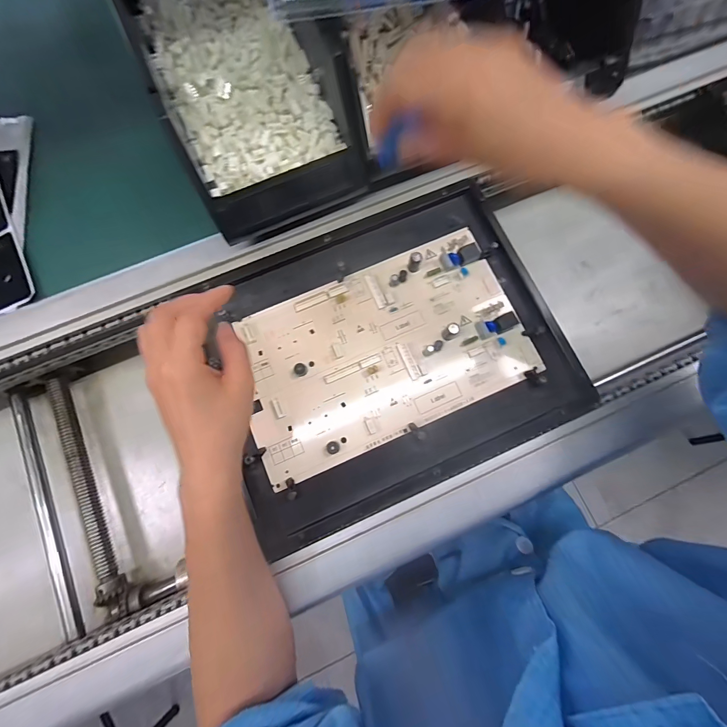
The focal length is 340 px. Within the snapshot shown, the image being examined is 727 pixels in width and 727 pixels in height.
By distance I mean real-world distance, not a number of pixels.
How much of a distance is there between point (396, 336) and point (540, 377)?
14.5cm

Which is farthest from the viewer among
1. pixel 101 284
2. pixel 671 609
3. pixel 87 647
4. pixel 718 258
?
pixel 101 284

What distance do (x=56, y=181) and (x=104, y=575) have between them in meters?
0.436

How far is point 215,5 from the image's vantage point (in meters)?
0.333

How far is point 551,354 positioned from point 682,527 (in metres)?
0.935

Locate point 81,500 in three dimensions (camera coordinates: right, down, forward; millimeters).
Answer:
(-316, 154, 384)

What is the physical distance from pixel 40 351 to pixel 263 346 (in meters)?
0.232

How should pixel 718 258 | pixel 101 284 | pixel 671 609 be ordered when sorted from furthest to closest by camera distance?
1. pixel 101 284
2. pixel 718 258
3. pixel 671 609

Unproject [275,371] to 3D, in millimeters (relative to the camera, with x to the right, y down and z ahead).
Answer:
(-89, 7, 342)

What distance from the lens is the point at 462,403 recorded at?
338mm

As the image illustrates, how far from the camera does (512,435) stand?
0.336m

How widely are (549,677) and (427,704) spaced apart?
0.101 m

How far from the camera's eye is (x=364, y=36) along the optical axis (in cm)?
32.3

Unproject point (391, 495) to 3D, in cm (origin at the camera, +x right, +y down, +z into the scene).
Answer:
(2.6, 12.3, 31.6)

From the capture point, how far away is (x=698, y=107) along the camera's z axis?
1.336 ft

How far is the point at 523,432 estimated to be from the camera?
1.100 feet

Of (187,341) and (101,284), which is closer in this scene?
(187,341)

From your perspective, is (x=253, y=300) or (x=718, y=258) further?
(x=253, y=300)

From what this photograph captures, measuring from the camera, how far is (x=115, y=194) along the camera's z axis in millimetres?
395

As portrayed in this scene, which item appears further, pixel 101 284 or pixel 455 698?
pixel 101 284

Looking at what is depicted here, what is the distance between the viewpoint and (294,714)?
22.9 cm

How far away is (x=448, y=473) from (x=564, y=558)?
0.106m

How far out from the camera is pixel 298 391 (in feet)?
1.107
